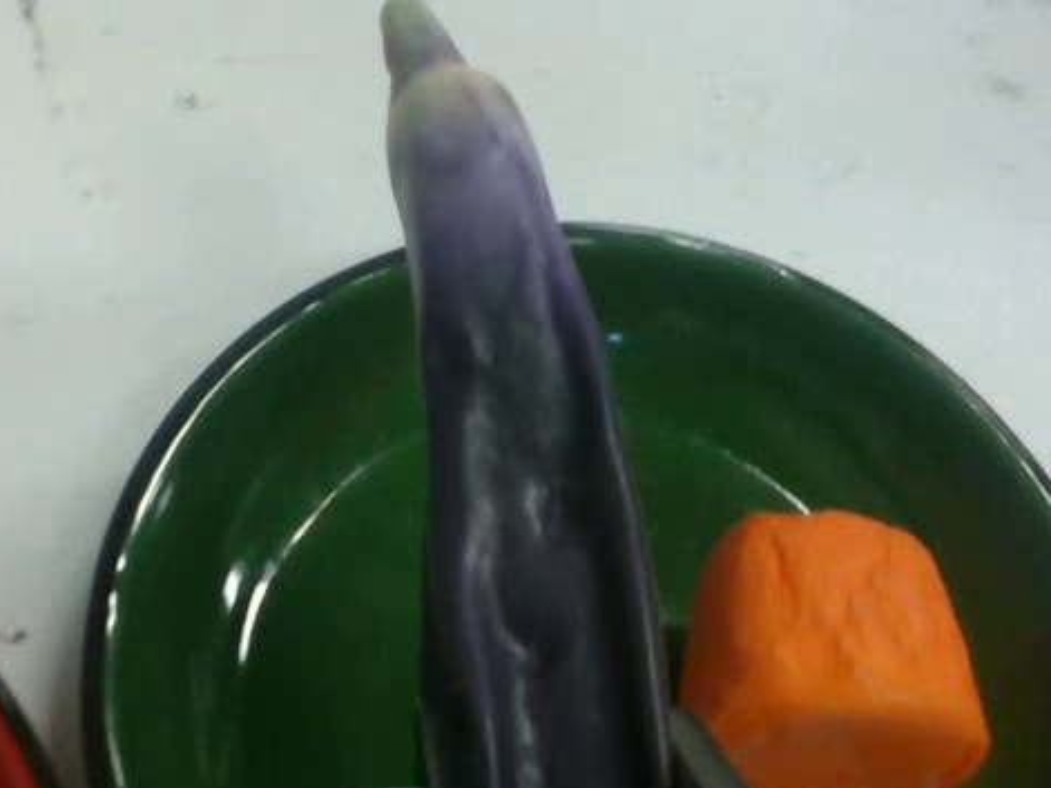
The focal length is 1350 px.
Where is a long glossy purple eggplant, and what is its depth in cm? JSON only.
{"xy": [543, 648], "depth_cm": 16.2}
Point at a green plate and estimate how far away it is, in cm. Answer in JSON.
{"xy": [251, 675], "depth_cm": 30.0}
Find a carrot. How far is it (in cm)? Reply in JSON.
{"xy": [831, 679], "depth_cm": 24.7}
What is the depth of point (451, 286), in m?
0.176
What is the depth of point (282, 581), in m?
0.311
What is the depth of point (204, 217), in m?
0.360
